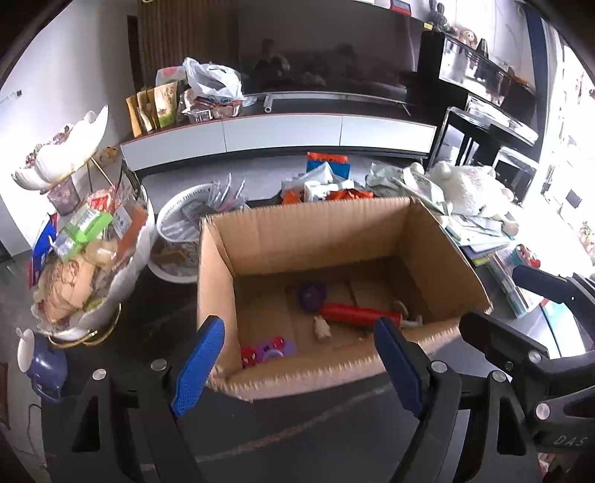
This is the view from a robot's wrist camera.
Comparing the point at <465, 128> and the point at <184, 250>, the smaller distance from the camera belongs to the point at <184, 250>.
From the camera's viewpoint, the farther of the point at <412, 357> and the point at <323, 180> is the point at <323, 180>.
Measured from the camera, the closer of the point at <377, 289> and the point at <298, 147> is the point at <377, 289>.
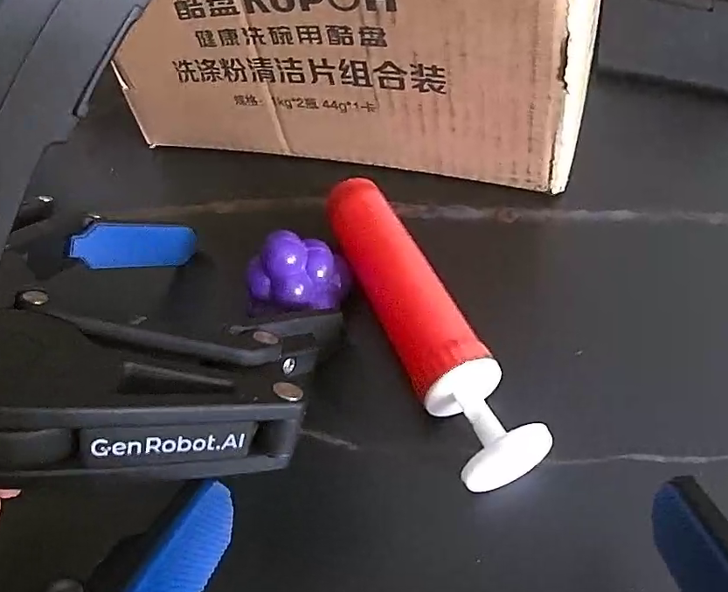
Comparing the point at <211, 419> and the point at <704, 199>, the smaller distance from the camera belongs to the point at <211, 419>.
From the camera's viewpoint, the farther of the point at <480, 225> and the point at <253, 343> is the point at <480, 225>.
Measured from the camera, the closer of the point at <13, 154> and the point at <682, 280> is the point at <13, 154>.
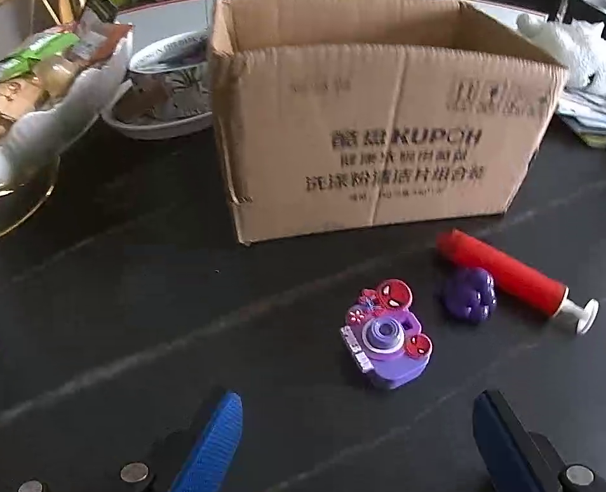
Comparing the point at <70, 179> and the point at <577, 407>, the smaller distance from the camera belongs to the point at <577, 407>.
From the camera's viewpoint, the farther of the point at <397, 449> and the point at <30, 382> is the point at <30, 382>.
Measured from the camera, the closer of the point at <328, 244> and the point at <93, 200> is the point at <328, 244>.
